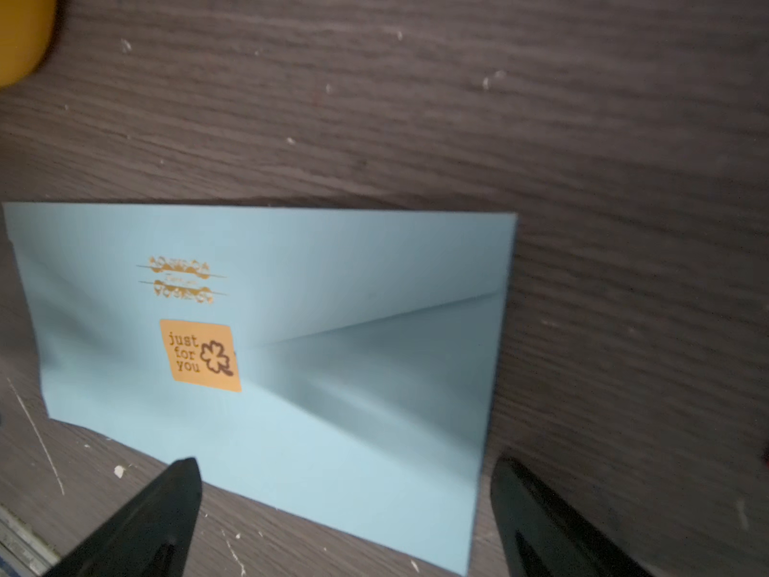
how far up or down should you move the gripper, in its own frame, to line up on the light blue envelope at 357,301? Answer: Up 4.1 centimetres
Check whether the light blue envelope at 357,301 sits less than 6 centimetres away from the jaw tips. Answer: Yes
